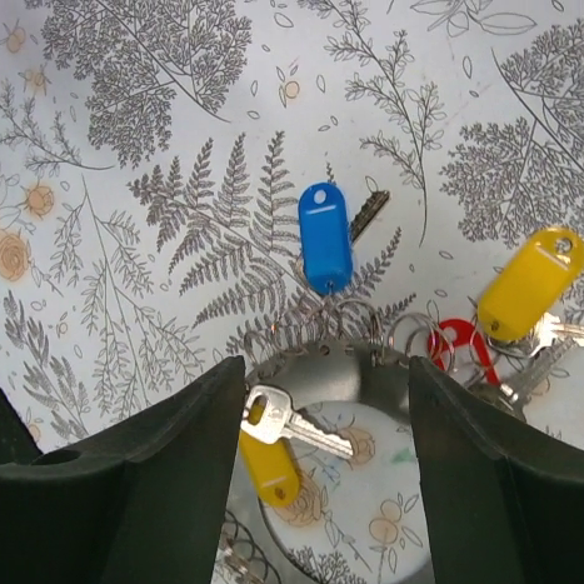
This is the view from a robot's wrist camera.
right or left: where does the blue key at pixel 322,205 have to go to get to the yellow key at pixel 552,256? right
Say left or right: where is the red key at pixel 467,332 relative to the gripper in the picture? right
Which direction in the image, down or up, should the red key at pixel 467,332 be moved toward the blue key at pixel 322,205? up
